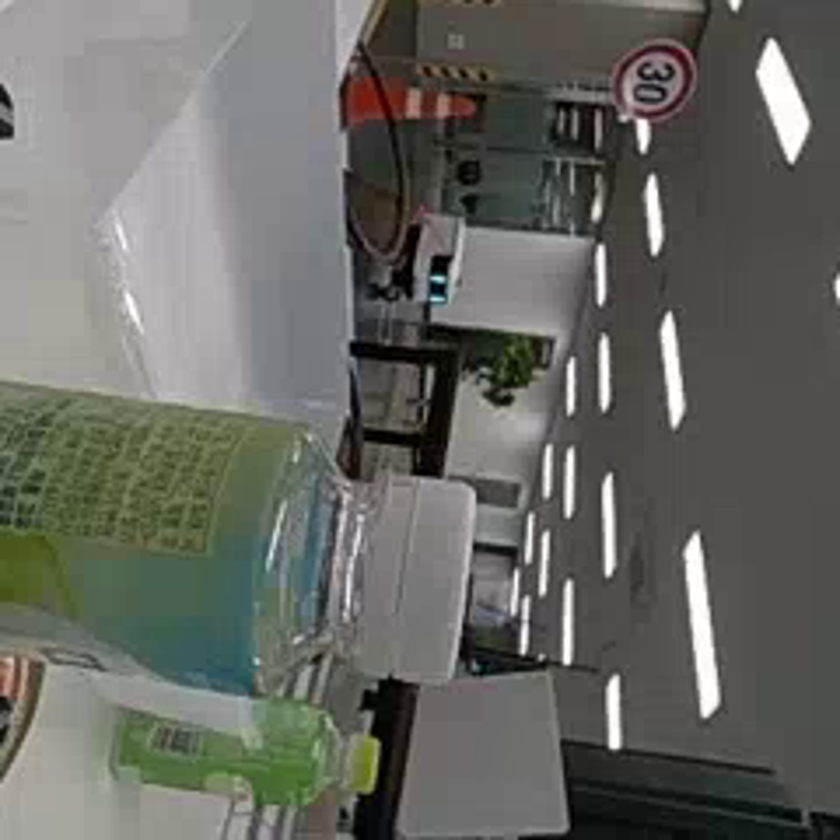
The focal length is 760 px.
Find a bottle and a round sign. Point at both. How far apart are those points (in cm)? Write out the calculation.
Bottle: at (103, 533), depth: about 13.0 cm
Round sign: at (652, 82), depth: about 432.0 cm
Gap across the image: about 253.0 cm
Depth gap = 432.0 - 13.0 = 419.0 cm
Straight-line distance = sqrt(gap across the image^2 + depth gap^2) = sqrt(253.0^2 + 419.0^2) = 489.5 cm
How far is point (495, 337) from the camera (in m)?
8.110
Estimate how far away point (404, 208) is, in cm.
222.0
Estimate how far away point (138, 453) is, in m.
0.135
